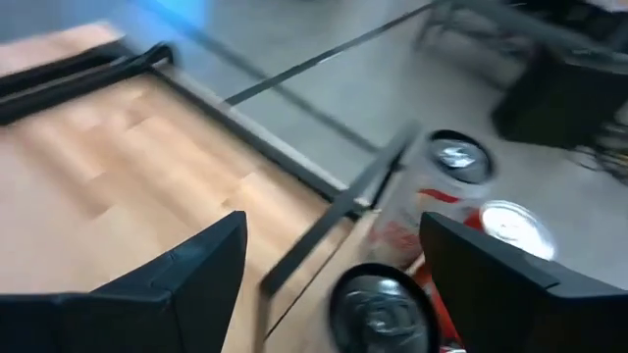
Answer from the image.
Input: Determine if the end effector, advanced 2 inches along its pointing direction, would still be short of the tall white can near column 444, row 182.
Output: Yes.
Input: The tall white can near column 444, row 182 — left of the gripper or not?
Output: No.
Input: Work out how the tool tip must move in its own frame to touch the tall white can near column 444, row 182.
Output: Right 3.2 inches, down 1.1 inches, forward 4.3 inches.
